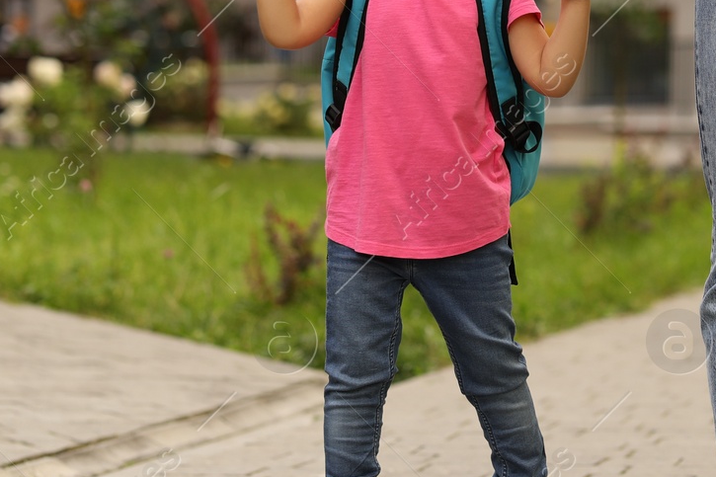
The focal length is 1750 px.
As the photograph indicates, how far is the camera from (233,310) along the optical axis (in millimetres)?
6790

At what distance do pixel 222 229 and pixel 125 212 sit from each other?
82cm

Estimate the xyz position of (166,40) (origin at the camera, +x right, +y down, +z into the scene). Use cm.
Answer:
(-153, -158, 1409)

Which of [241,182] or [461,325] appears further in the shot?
[241,182]

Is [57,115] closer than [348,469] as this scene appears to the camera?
No

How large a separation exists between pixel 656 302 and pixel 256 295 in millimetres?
2038

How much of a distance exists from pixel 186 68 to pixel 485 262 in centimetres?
1242

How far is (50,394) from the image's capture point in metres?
5.44

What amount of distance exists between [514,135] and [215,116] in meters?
12.6

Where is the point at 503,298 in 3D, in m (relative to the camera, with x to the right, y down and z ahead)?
(0.28, 0.12, 3.43)

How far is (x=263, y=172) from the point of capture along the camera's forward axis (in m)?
12.9

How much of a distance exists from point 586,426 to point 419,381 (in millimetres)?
864

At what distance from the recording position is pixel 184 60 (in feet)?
48.7

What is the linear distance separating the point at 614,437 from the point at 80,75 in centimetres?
675

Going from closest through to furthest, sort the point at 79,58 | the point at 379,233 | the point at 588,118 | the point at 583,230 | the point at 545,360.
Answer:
the point at 379,233 < the point at 545,360 < the point at 583,230 < the point at 79,58 < the point at 588,118

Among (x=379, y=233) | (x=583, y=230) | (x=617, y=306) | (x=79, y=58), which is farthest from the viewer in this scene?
(x=79, y=58)

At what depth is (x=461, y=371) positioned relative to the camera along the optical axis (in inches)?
138

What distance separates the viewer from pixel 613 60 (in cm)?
2469

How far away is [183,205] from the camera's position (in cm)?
974

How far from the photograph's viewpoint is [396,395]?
18.8ft

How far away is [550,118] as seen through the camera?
2571 centimetres

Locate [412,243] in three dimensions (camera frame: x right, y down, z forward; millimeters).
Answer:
(104, 9, 3338)

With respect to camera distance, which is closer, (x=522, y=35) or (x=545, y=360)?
(x=522, y=35)
